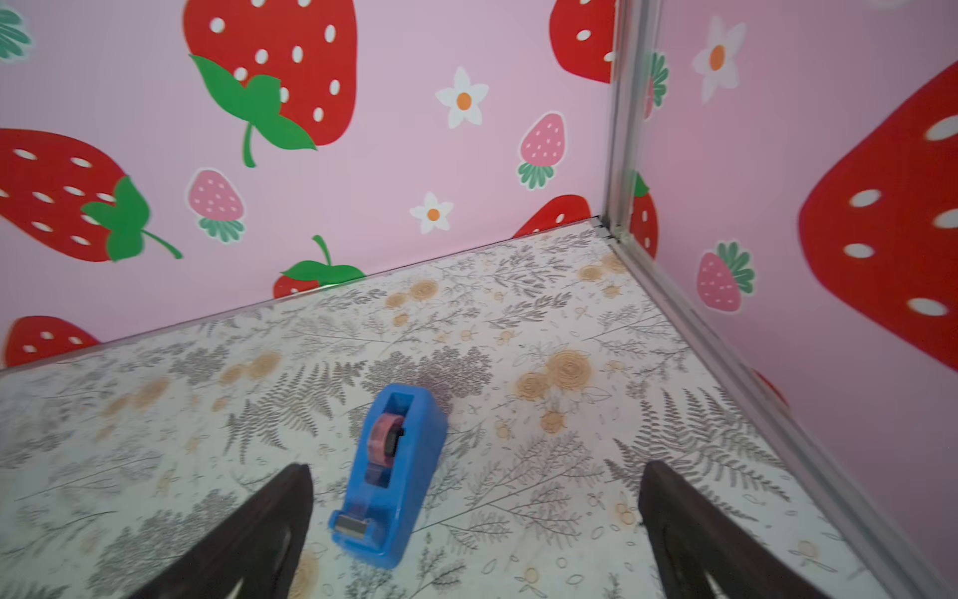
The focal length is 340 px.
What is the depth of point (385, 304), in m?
0.461
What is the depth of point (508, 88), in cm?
41.2
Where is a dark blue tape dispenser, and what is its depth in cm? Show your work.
Location: (404, 429)
Edges: (353, 460), (428, 487)
Size in pixels = sqrt((428 - 353)**2 + (487 - 460)**2) = 80 px
Real size ~ 6.3 cm
Depth = focal length * real size / size in pixels = 340 * 6.3 / 80 = 26.8 cm
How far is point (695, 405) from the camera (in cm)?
29.1
